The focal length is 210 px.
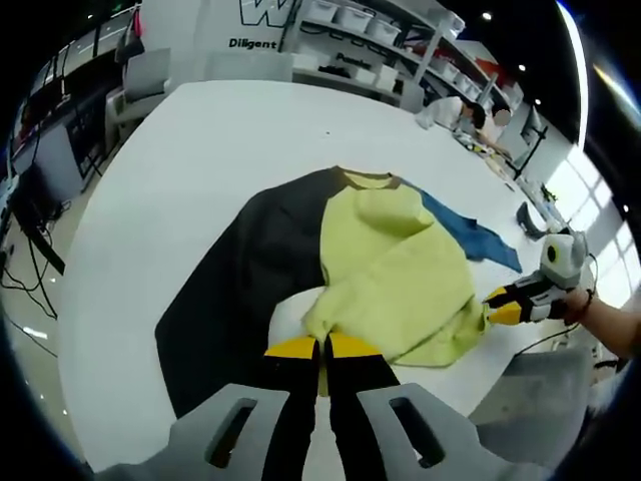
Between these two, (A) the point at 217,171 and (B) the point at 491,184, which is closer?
(A) the point at 217,171

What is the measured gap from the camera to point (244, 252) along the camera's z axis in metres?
0.202

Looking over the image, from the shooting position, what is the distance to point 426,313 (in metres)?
0.185

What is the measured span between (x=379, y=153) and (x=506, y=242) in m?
0.433

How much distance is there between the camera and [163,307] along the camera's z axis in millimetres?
152

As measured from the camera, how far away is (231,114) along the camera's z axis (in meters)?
0.417

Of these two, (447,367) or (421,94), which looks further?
(421,94)

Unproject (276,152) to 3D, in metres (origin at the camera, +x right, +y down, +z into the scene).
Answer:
(-0.086, -0.156, 0.348)

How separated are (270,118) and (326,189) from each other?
29.6 cm

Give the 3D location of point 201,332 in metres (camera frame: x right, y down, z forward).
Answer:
(-0.106, 0.078, 0.147)

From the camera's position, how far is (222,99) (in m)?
0.479

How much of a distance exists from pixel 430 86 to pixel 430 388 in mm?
3769

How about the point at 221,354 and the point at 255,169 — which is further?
the point at 255,169

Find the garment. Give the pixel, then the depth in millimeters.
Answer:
[401,271], 212 millimeters

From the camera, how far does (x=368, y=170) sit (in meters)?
0.394

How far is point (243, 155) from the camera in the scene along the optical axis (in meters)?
0.320

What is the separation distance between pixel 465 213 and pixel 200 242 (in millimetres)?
524

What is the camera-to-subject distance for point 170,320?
5.52 inches
